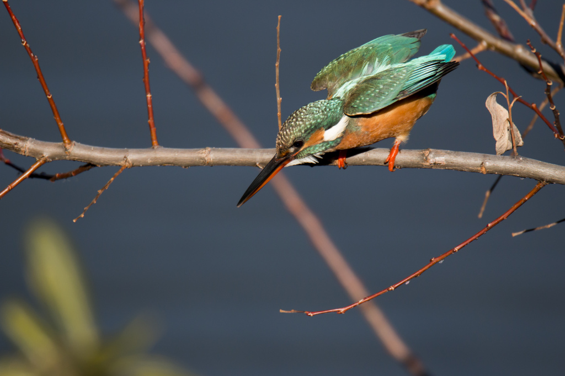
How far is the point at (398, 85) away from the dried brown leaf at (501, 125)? 9.1 centimeters.
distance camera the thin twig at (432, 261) 29.8 centimeters.
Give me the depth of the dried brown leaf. 32.2 centimeters.
